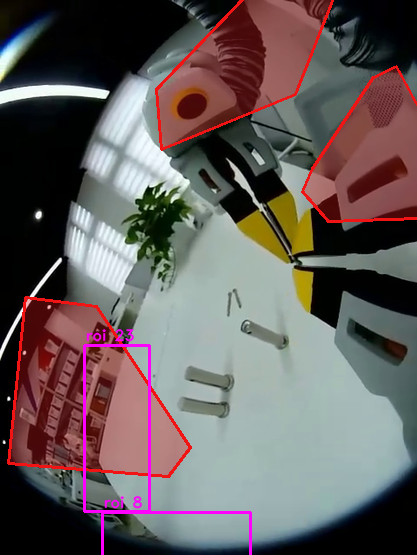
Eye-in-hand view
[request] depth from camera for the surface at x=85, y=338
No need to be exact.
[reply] 395 centimetres
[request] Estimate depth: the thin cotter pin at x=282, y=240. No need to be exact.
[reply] 13 centimetres
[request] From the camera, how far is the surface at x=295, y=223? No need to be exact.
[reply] 12 centimetres
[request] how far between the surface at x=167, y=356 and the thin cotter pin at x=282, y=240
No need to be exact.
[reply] 42 centimetres
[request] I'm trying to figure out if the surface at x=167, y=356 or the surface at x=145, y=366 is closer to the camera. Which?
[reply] The surface at x=167, y=356
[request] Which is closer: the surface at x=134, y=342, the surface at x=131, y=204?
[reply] The surface at x=134, y=342
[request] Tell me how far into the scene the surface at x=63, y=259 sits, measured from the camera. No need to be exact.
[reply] 354 centimetres
